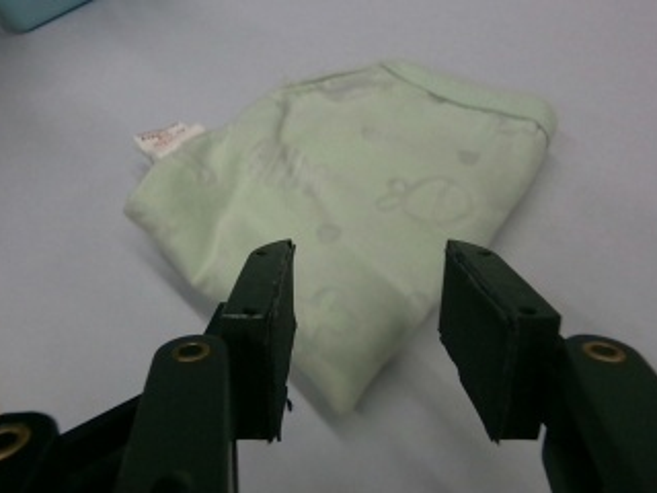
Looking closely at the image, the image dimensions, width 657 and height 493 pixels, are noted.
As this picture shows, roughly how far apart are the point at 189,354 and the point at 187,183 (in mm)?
109

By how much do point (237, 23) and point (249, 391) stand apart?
0.226 meters

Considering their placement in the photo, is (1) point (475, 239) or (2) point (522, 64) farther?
(2) point (522, 64)

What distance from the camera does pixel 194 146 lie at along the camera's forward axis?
171 millimetres

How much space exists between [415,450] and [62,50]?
265 millimetres

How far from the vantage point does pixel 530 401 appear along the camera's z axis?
72 millimetres

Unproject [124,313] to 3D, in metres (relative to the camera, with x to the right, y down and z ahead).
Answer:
(-0.073, 0.024, 0.159)

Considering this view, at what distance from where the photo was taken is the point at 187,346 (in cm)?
6.9

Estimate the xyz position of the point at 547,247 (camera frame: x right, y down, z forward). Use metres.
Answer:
(0.078, 0.000, 0.158)

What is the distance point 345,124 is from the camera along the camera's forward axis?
0.602 ft

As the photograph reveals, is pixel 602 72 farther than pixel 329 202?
Yes

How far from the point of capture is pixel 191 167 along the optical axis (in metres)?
0.167

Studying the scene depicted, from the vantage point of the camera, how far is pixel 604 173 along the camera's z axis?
0.567 feet

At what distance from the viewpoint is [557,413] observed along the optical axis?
0.068 m

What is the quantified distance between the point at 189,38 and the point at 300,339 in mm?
186

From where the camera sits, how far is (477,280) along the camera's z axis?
0.082 metres

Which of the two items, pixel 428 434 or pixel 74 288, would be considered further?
pixel 74 288

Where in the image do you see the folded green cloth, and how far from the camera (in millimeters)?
(348, 194), 166 millimeters
